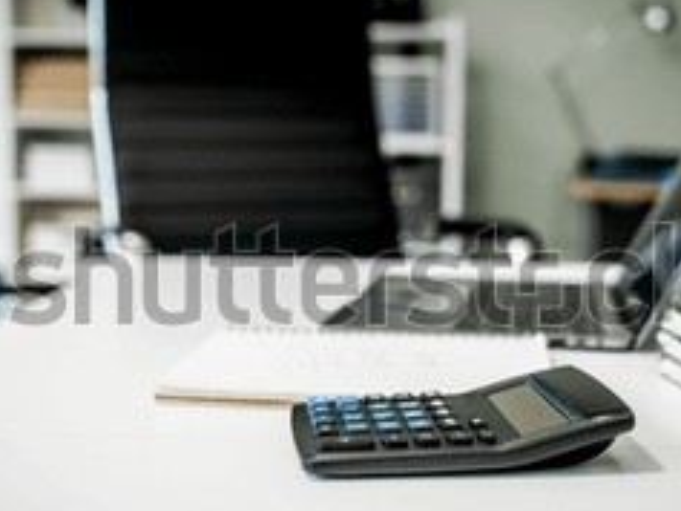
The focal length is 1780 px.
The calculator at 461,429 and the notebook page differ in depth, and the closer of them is the calculator.
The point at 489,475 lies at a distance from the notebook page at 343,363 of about 0.18 meters.
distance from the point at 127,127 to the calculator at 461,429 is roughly 0.89 meters
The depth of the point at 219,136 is 1.73 meters.
